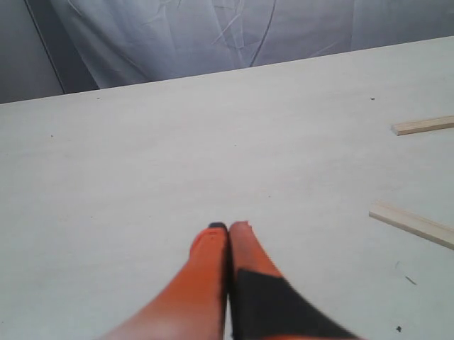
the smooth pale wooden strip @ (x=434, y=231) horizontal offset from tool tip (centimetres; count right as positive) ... +18.5
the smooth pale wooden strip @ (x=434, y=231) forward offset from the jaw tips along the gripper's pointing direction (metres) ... 0.170
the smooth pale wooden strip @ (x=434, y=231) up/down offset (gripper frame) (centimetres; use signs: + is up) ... -10.4
